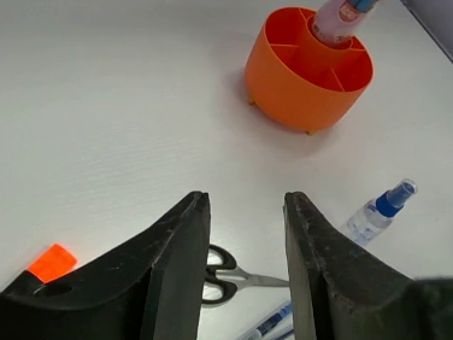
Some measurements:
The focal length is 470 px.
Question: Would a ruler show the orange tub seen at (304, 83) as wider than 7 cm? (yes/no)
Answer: Yes

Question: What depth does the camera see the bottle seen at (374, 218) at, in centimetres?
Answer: 46.2 cm

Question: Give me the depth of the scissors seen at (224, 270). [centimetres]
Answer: 45.3 cm

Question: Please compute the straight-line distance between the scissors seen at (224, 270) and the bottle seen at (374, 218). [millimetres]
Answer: 154 mm

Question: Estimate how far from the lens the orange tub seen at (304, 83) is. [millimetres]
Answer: 526 mm

